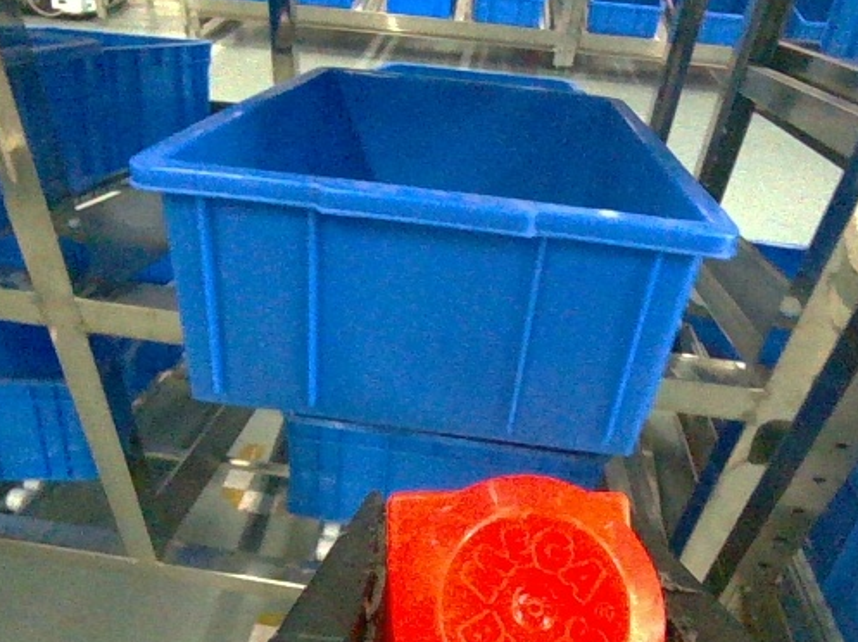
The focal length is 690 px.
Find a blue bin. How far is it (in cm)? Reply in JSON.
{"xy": [420, 302], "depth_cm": 43.1}
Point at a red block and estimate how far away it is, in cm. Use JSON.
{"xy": [532, 615], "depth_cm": 7.1}
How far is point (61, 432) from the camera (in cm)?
96.1
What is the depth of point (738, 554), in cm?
81.9
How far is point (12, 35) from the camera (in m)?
0.525
